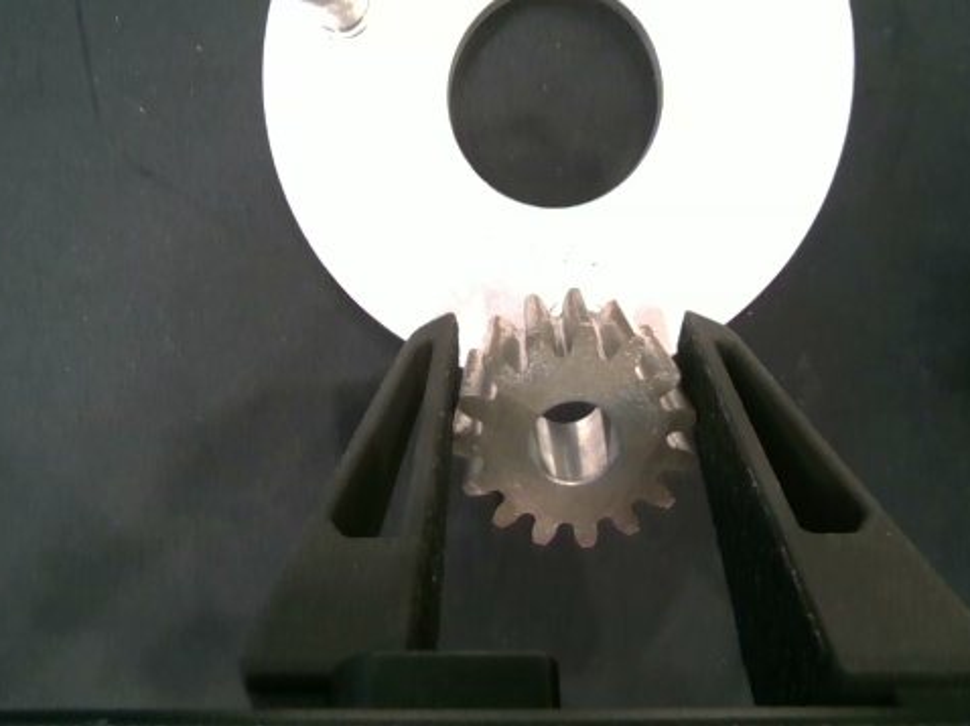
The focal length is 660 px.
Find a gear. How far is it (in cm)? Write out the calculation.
Position in the image: (599, 465)
Opposite edges: (575, 291), (575, 536)
Apparent span = 536 - 291 = 245 px
Physical span ≈ 4.2 cm
Distance = focal length * physical span / apparent span = 660 * 4.2 / 245 = 11.3 cm
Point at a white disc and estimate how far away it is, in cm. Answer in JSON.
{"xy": [431, 246], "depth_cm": 16.1}
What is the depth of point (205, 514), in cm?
19.0
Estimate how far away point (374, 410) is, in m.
0.094
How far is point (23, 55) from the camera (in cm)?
16.3
